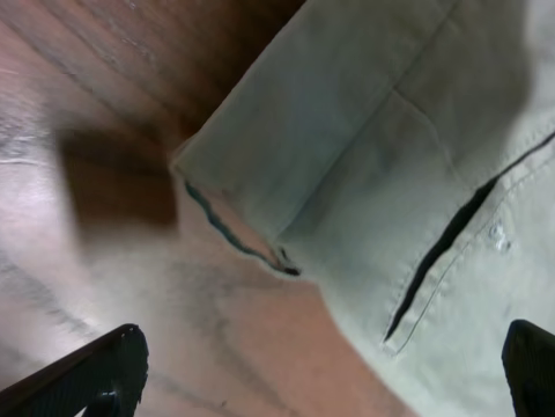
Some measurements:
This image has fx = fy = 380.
The point at (153, 320) has a depth from the camera of 5.5 inches.
The camera is separated from the point at (172, 162) by 4.8 inches.
Relative to the camera, the point at (478, 144) sits at a depth of 5.7 inches.
The point at (221, 365) and the point at (478, 144) sit about 5.4 inches from each other.
Of the pair the point at (7, 265) and the point at (221, 365), the one farther out is the point at (221, 365).
